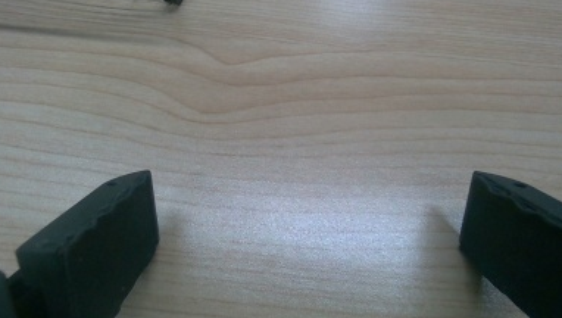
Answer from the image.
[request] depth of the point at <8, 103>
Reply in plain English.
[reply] Its depth is about 0.121 m.
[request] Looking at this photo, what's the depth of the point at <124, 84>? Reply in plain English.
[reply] It's 0.126 m away.
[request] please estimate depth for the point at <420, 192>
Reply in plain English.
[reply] It's 0.106 m away.
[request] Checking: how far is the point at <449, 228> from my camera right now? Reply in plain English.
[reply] About 0.100 m from the camera.
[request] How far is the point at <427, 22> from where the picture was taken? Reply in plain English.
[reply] Around 0.143 m.
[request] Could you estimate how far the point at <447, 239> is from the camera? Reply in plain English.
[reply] About 0.098 m.
